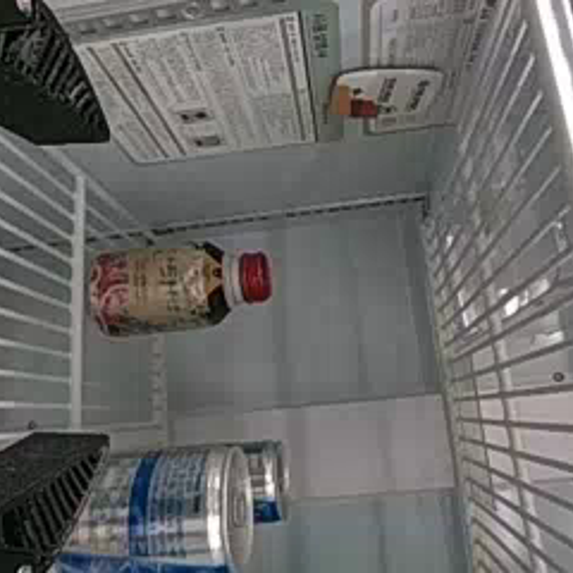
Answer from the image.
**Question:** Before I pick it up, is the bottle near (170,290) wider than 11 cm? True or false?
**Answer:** False.

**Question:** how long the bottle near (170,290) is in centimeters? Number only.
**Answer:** 13.0

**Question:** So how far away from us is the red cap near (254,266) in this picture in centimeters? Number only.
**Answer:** 37.7

